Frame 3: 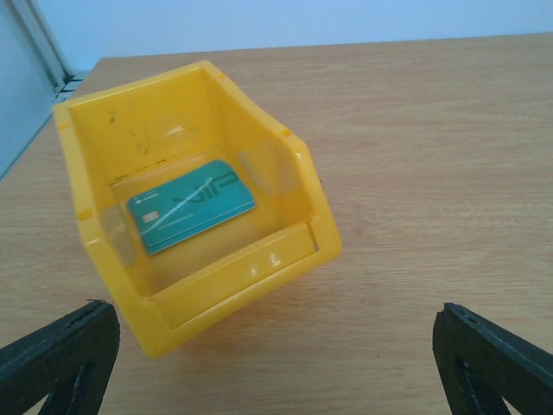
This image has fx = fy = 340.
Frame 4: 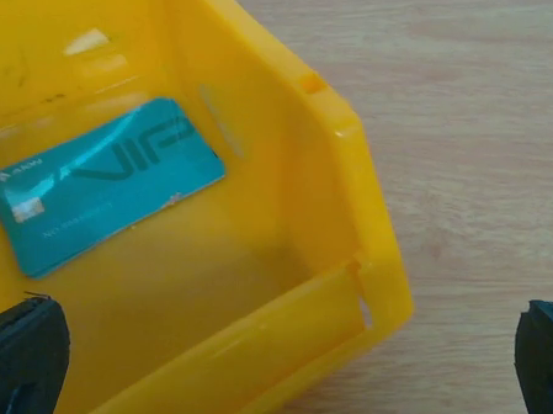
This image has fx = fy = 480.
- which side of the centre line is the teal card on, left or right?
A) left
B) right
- A) left
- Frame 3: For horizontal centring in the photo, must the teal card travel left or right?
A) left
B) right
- B) right
